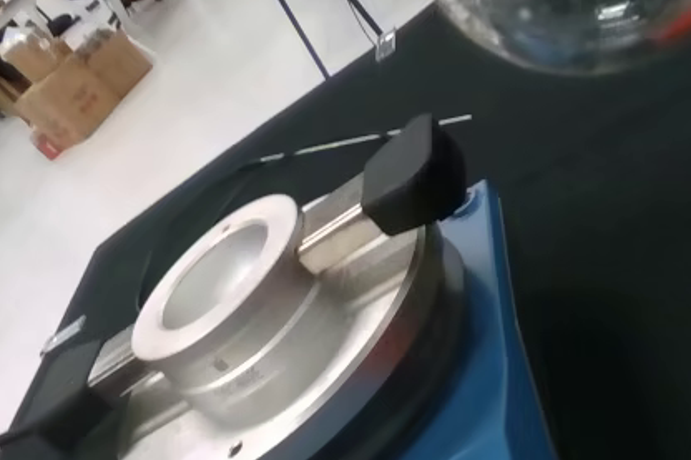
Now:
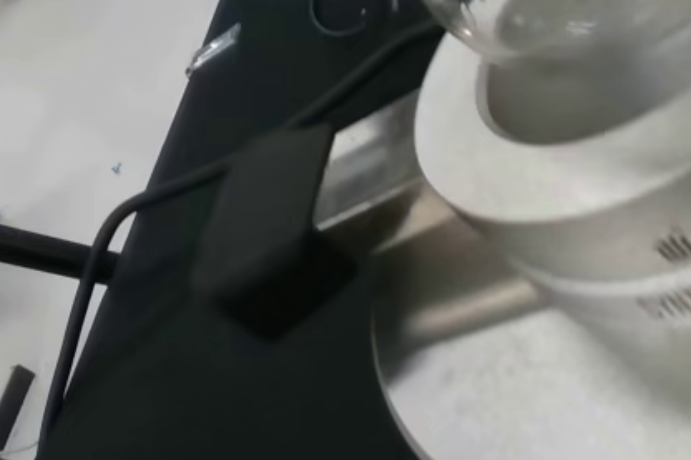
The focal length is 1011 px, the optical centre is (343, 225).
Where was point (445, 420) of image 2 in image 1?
out of view
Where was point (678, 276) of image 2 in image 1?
[225, 378]
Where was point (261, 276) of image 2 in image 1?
[60, 412]
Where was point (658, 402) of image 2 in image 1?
[219, 431]
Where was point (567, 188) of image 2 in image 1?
[179, 343]
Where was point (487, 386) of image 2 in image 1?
[162, 446]
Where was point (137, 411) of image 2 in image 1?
out of view
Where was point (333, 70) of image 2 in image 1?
hidden
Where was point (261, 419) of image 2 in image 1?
out of view
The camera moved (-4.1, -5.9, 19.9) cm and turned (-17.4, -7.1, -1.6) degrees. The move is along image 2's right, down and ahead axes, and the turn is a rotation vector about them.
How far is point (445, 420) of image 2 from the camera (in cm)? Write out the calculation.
Match in image 1: out of view, so can't triangulate
Estimated depth: about 16.2 cm
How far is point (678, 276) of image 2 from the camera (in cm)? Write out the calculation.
Match in image 1: (225, 378)
Lens distortion: small
Corrected for the turn = (225, 378) rotated by (17.4, 7.1, 1.6) degrees = (352, 67)
Disparity in x = 352 - 678 = -326 px
Pixels from centre = 352 - 343 = 9 px
Depth = (focal length * move right - pixels from centre * move ahead) / disparity = (1011 * (-4.1) - 9 * 19.9) / (-326) = (-4145.1 - 179.1) / (-326) = -4324.2 / (-326) = 13.3 cm
